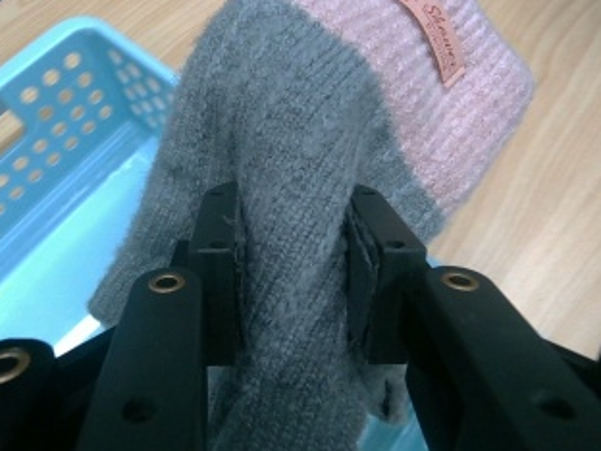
At what distance from the camera does pixel (68,97) appear?
A. 43.0 cm
B. 22.9 cm
Answer: B
Looking at this photo, what's the depth of pixel (538,139)?
A. 18.7 cm
B. 30.9 cm
Answer: B
Looking at this photo, is pixel (316,434) or pixel (2,76) farther from where the picture was taken?
A. pixel (316,434)
B. pixel (2,76)
Answer: B
